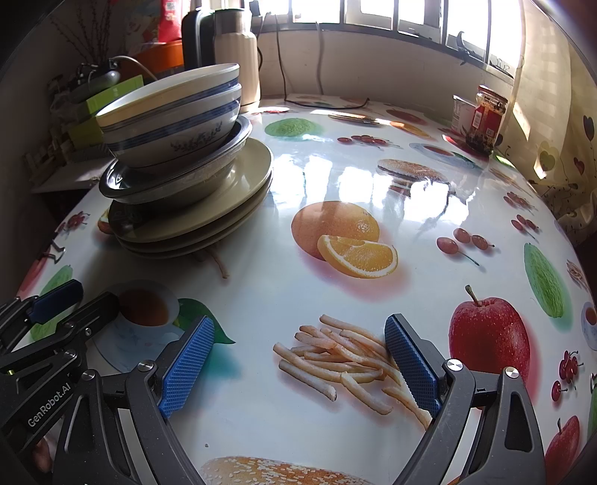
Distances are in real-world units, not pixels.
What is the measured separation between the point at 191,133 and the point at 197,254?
82 millimetres

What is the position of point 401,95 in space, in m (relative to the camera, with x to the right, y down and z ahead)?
(0.279, -0.428, 0.465)

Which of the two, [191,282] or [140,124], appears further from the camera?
[191,282]

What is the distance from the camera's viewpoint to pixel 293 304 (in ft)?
0.416

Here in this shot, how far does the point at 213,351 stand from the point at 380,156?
258 millimetres

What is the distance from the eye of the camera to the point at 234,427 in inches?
3.24

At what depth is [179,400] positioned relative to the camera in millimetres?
65

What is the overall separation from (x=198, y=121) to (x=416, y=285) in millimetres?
166

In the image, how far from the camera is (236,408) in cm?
8.9

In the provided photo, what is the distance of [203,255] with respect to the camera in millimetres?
151

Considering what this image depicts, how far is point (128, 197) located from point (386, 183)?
214 millimetres

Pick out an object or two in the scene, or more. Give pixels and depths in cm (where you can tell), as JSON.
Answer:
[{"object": "dark-rimmed deep dish", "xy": [175, 183], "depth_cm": 11.1}, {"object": "thermos", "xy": [234, 49]}]

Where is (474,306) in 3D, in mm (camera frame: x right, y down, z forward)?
(119, 36, 118)

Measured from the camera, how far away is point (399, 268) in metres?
0.140

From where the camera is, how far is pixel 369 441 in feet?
0.251

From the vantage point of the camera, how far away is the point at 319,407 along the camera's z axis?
90 millimetres

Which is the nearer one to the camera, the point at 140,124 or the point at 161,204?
the point at 140,124

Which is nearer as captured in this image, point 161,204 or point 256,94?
point 161,204
